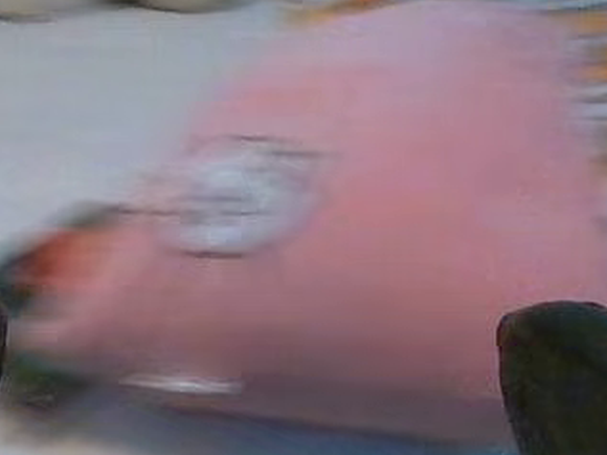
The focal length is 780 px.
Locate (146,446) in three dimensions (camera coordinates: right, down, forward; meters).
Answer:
(-0.076, 0.107, 0.371)

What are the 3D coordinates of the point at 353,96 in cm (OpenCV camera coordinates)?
(2.4, -6.7, 41.1)

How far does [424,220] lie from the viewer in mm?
335

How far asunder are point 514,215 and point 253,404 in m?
0.134

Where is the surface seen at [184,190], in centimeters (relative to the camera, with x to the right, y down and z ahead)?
(-5.8, -1.8, 37.7)

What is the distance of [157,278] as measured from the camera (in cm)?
34.4

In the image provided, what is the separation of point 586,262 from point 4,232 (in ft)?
1.299

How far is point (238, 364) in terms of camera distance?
1.071 feet

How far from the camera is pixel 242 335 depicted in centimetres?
32.5

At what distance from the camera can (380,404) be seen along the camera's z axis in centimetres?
31.8

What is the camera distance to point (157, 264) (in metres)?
0.348

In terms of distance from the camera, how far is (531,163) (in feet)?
1.200

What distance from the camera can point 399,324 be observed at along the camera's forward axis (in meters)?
0.311

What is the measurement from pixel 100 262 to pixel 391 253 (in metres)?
0.138

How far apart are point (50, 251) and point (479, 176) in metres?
0.289

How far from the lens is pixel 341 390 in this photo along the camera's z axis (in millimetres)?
320

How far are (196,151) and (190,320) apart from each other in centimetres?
10.6

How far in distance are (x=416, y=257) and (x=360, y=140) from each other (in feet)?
0.258
